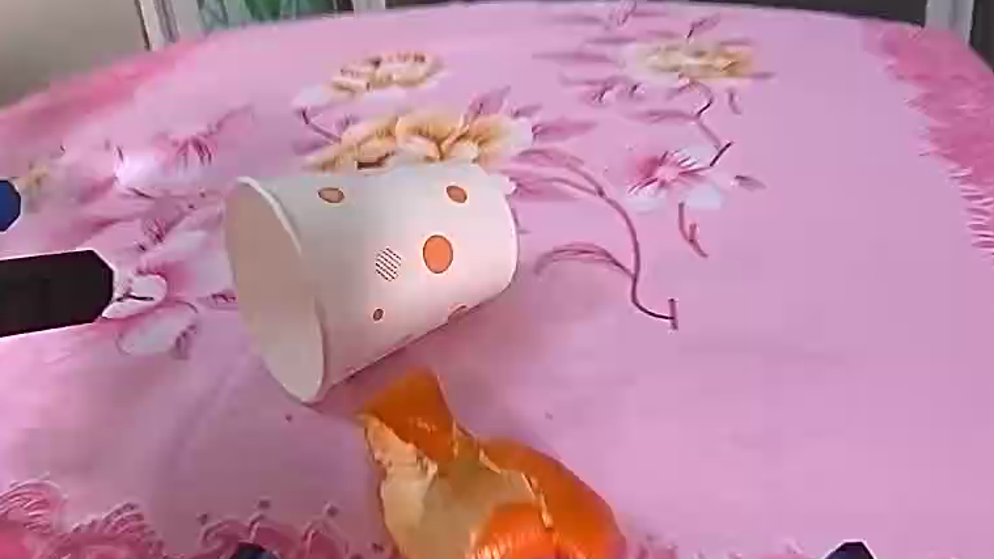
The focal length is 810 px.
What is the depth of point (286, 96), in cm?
48.9
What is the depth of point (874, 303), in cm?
28.4
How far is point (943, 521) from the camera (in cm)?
20.2
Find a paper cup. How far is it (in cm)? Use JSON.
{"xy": [345, 262], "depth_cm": 22.9}
